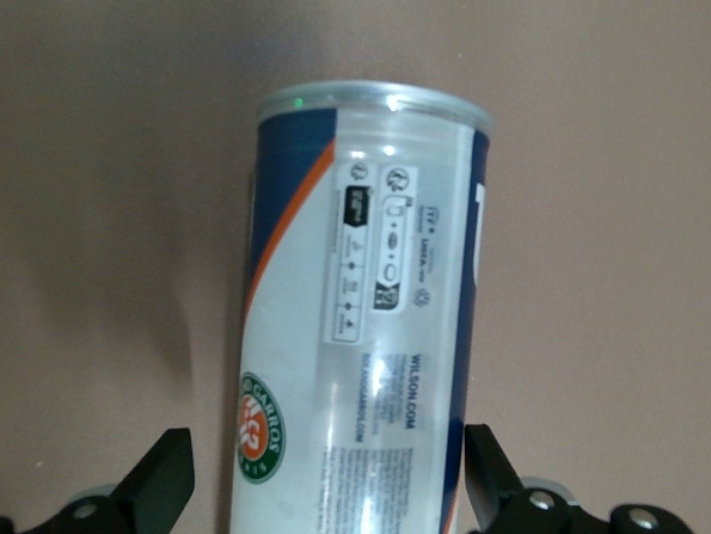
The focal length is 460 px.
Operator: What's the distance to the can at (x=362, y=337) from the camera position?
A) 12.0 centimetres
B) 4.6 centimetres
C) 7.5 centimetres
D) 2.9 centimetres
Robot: A
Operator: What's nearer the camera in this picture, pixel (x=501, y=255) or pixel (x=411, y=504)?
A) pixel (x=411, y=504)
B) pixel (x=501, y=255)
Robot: A
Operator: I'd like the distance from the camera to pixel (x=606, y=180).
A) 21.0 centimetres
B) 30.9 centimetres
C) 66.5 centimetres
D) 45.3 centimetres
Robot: A
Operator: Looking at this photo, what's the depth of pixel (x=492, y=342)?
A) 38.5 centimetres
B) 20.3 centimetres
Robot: B
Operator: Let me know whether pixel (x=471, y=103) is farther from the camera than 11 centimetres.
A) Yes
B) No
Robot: A
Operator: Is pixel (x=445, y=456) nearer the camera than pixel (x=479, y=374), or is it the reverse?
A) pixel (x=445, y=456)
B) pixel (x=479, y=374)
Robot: A
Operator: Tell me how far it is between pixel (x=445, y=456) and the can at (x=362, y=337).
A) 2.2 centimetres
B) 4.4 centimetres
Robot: B
